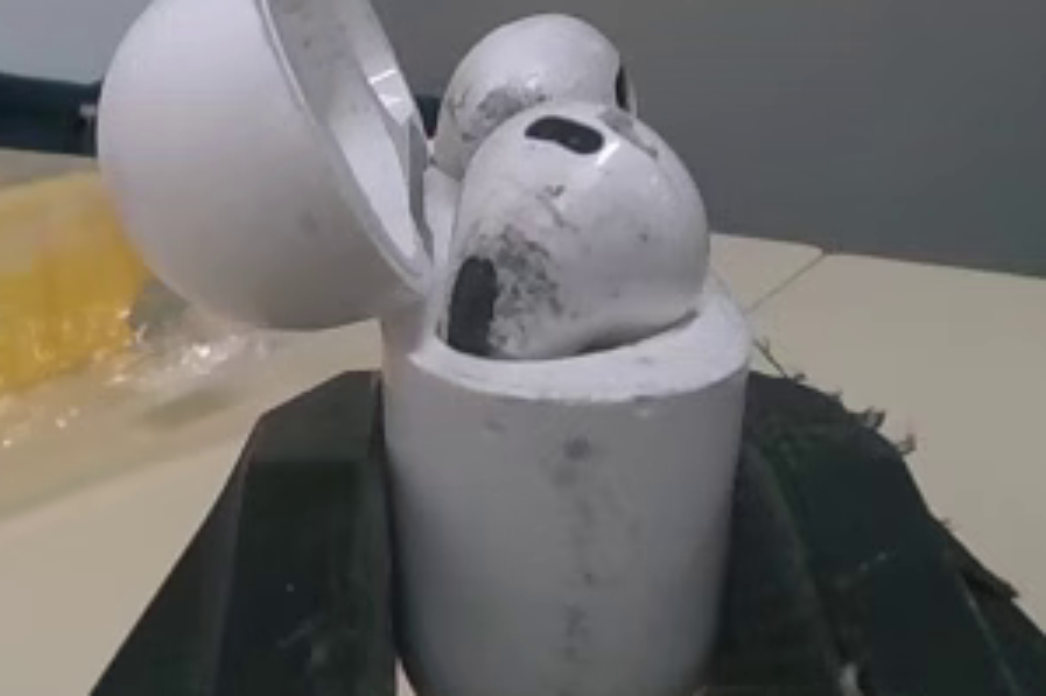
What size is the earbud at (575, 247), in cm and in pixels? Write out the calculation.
Physical size ≈ 1.4 cm
Opposite edges: (575, 103), (575, 354)
Size in the image = 354 - 103 = 251 px
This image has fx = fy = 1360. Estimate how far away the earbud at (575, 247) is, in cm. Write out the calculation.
Distance from the camera = focal length · physical size / size in the image = 1360 · 1.4 / 251 = 7.6 cm
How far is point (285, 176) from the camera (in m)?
0.071
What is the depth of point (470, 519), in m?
0.073
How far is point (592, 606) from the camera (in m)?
0.073
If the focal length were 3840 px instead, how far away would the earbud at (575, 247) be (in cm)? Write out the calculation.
Distance from the camera = focal length · physical size / size in the image = 3840 · 1.4 / 251 = 21.4 cm
